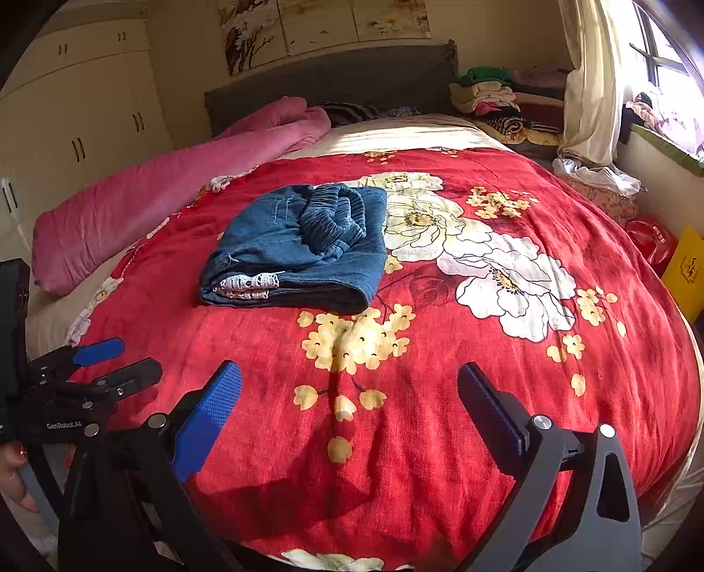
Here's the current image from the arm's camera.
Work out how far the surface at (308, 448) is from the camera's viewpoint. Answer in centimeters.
14.8 cm.
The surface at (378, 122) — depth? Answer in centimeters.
133.6 cm.
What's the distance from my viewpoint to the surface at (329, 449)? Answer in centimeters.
14.5 cm.
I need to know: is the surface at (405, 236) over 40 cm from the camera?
No.
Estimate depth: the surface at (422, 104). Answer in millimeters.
1611 mm.
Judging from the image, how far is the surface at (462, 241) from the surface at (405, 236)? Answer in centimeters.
6.6 cm.
